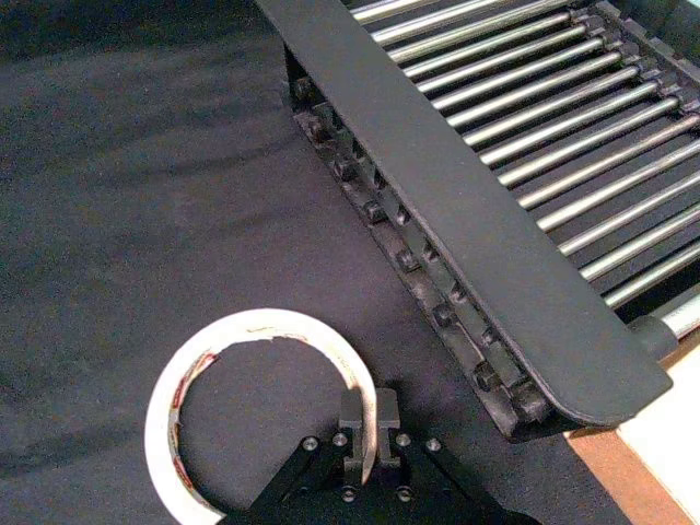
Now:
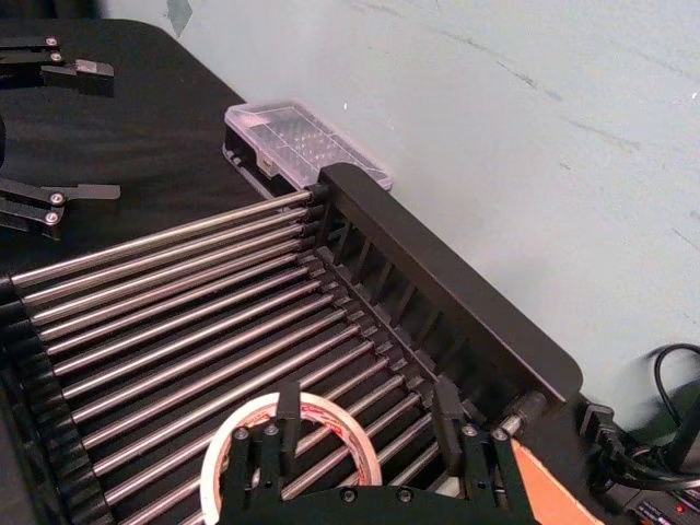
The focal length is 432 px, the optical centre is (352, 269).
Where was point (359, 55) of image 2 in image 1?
out of view
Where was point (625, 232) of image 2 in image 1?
out of view
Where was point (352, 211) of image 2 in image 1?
out of view
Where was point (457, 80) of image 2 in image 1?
out of view
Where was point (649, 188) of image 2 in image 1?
out of view
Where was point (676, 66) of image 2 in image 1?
out of view
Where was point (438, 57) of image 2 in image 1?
out of view
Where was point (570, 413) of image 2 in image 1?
out of view
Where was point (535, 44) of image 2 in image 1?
out of view
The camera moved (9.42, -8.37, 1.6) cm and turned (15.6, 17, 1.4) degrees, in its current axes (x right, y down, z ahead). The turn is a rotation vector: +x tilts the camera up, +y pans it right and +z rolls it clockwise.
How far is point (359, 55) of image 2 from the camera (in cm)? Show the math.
Match in image 1: out of view, so can't triangulate
Depth ≈ 37.6 cm
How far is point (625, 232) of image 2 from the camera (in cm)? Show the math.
Match in image 1: out of view, so can't triangulate
Depth ≈ 27.0 cm
